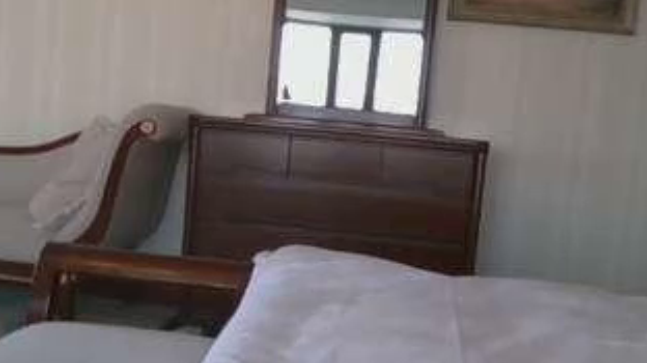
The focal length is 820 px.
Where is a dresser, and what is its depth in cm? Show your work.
Location: (274, 181)
Opposite edges: (189, 183), (479, 202)
Size in pixels = √((479 − 189)² + (202 − 183)²) = 291 px
Physical size ≈ 109.6 cm
Distance from the camera = focal length × physical size / size in pixels = 820 × 109.6 / 291 = 308.8 cm
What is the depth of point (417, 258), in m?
3.11
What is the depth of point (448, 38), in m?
3.47
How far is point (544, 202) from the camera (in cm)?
352.6
